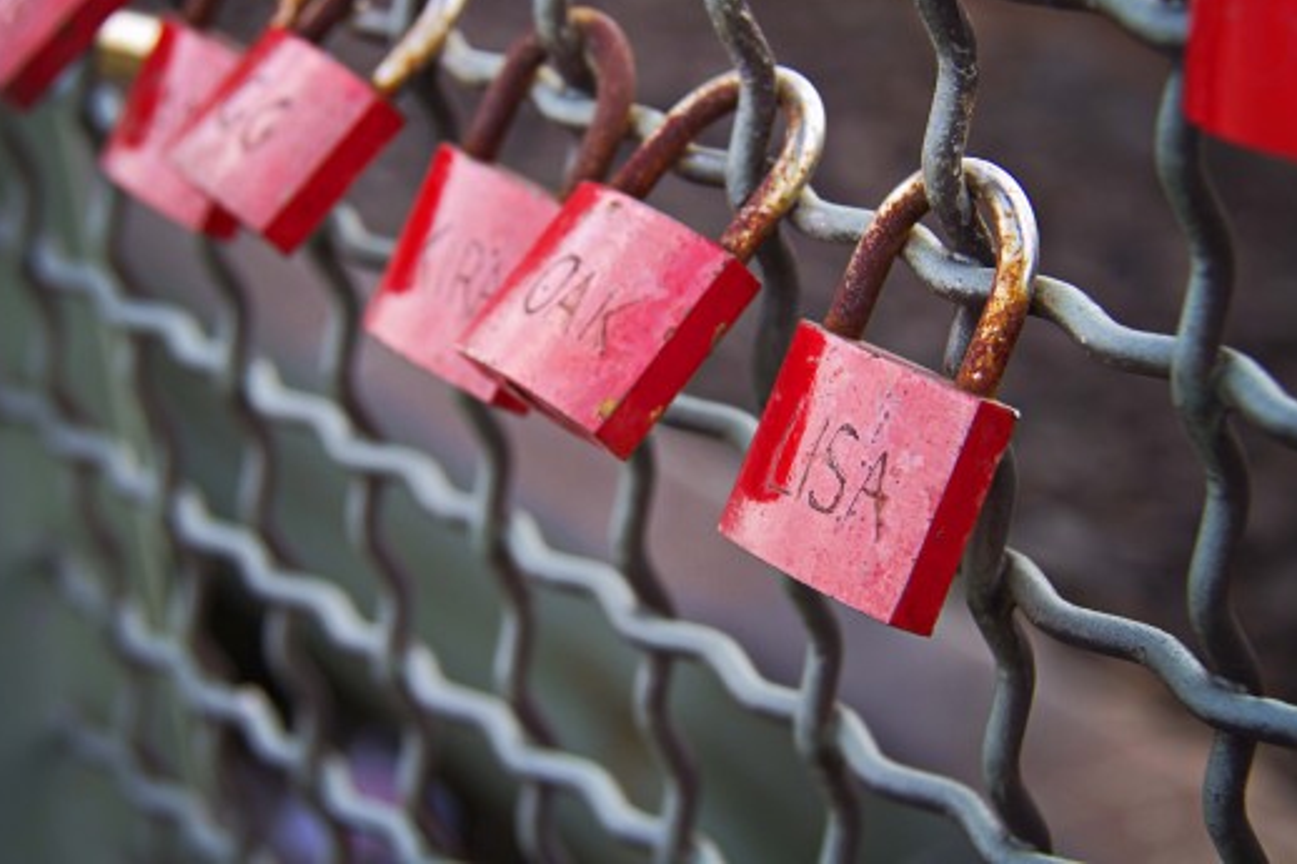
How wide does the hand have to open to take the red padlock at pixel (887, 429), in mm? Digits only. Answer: 34
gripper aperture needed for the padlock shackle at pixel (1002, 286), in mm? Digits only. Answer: 29
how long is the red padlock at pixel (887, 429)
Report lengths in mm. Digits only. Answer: 67
